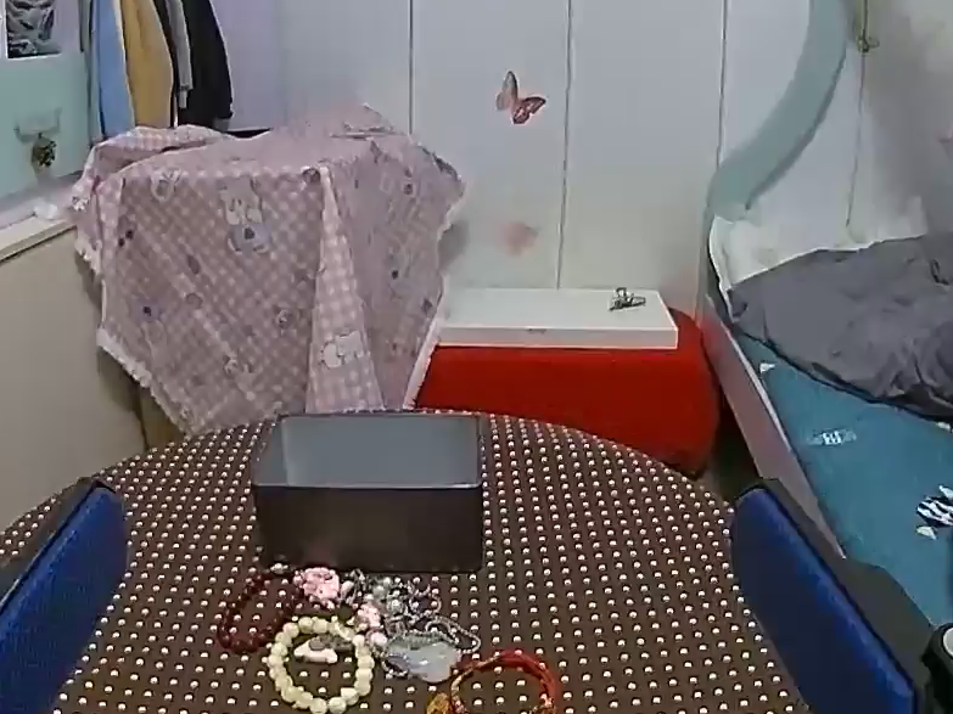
Q1. I'm trying to figure out if the pink checked cloth or the dark box is closer to the camera. Which?
A. the pink checked cloth
B. the dark box
A1. B

Q2. Give me the width of the dark box, please.
A. 7.2 cm
B. 14.0 cm
A2. B

